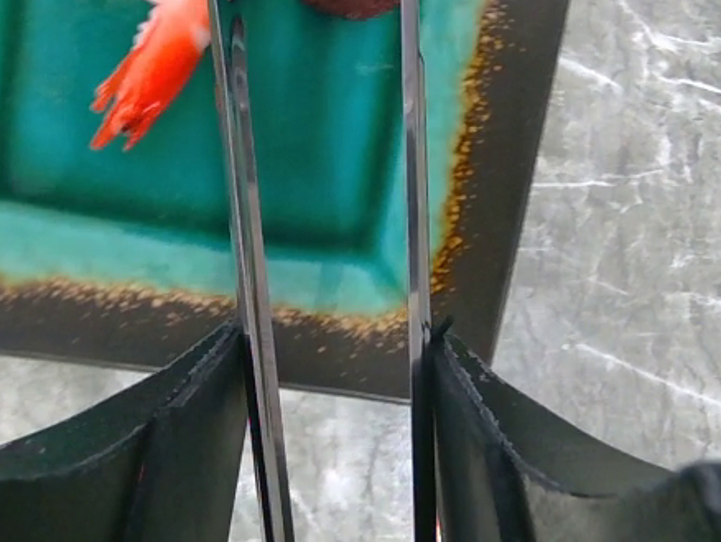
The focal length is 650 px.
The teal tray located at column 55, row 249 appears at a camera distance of 19.6 cm.
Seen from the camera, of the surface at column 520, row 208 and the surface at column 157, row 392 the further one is the surface at column 520, row 208.
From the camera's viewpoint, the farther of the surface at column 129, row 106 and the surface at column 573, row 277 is the surface at column 573, row 277.
